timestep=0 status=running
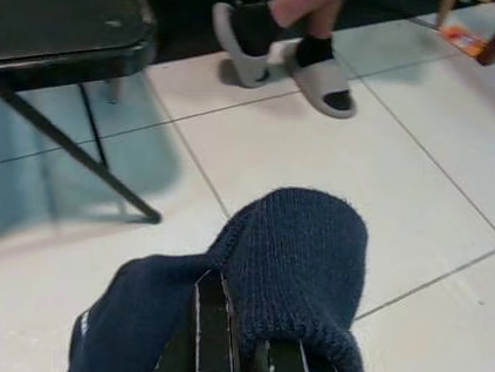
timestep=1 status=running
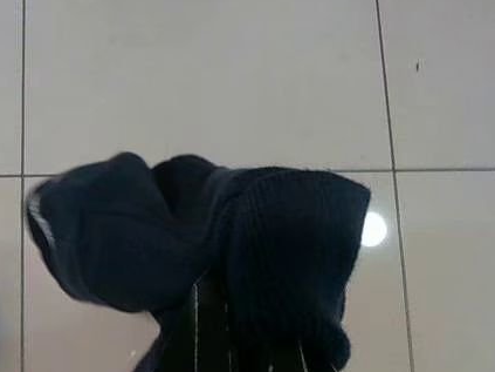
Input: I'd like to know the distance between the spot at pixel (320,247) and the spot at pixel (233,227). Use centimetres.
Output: Approximately 1.6 centimetres
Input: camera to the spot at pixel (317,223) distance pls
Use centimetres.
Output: Approximately 8.9 centimetres
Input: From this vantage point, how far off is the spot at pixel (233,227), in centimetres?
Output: Approximately 8.7 centimetres
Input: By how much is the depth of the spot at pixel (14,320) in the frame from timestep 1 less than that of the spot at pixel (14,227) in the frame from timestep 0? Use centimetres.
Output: 20.4 centimetres
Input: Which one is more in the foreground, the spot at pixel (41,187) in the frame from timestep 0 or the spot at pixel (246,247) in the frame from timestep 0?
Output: The spot at pixel (246,247) in the frame from timestep 0
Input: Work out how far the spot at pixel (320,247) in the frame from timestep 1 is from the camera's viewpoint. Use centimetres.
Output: Approximately 8.6 centimetres
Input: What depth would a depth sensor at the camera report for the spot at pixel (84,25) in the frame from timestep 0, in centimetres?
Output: Approximately 61.2 centimetres
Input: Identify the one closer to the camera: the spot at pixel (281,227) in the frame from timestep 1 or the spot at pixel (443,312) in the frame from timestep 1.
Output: The spot at pixel (281,227) in the frame from timestep 1
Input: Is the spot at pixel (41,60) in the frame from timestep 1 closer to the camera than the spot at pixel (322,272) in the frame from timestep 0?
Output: No
